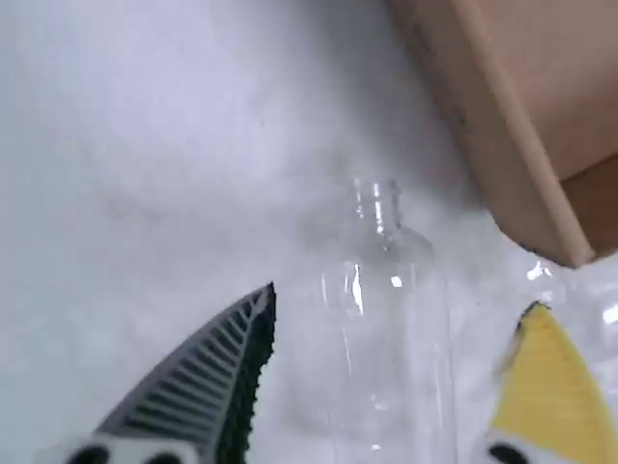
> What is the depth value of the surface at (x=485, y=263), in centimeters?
From the viewpoint of this photo, the surface at (x=485, y=263) is 14.9 cm away.
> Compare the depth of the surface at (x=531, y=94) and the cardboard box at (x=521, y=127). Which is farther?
Depth comparison of the surface at (x=531, y=94) and the cardboard box at (x=521, y=127): the farther is the surface at (x=531, y=94).
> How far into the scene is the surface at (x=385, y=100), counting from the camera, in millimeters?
The distance between the lens and the surface at (x=385, y=100) is 138 mm.
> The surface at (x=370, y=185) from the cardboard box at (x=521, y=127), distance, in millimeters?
The estimated distance from the cardboard box at (x=521, y=127) to the surface at (x=370, y=185) is 60 mm.
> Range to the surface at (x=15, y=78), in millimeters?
The distance between the lens and the surface at (x=15, y=78) is 139 mm.
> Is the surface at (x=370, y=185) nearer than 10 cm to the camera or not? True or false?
false
